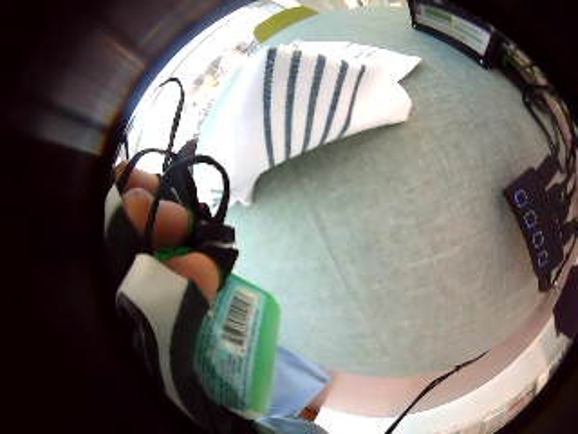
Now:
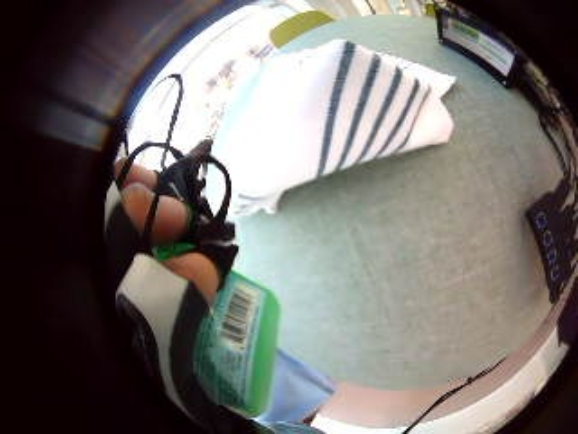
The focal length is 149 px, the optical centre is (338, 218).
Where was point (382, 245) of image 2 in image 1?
[342, 227]
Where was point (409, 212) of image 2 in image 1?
[366, 194]
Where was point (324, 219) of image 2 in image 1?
[290, 207]
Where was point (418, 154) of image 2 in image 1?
[374, 135]
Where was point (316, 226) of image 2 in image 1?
[285, 214]
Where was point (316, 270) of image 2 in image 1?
[288, 256]
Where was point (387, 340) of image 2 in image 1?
[361, 325]
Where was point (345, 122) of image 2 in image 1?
[280, 113]
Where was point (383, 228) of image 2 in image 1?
[343, 211]
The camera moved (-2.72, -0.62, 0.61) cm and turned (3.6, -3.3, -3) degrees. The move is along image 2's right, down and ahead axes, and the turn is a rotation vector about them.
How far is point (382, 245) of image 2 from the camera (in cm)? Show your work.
In image 1: (342, 227)
Lens distortion: small
Without the rotation = (342, 227) rotated by (-3.6, 3.3, 3) degrees = (350, 237)
Shift in x = 350 - 382 = -32 px
Pixels from centre = 350 - 338 = 12 px
Depth = (focal length · move right - pixels from centre · move ahead) / shift = (149 · (-2.72) - 12 · 0.61) / (-32) = (-405.28 - 7.32) / (-32) = -412.6 / (-32) = 12.9 cm
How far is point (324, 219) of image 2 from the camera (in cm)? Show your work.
In image 1: (290, 207)
Lens distortion: small
Without the rotation = (290, 207) rotated by (-3.6, 3.3, 3) degrees = (300, 214)
Shift in x = 300 - 324 = -24 px
Pixels from centre = 300 - 338 = -38 px
Depth = (focal length · move right - pixels from centre · move ahead) / shift = (149 · (-2.72) - (-38) · 0.61) / (-24) = (-405.28 - (-23.18)) / (-24) = -382.1 / (-24) = 15.9 cm
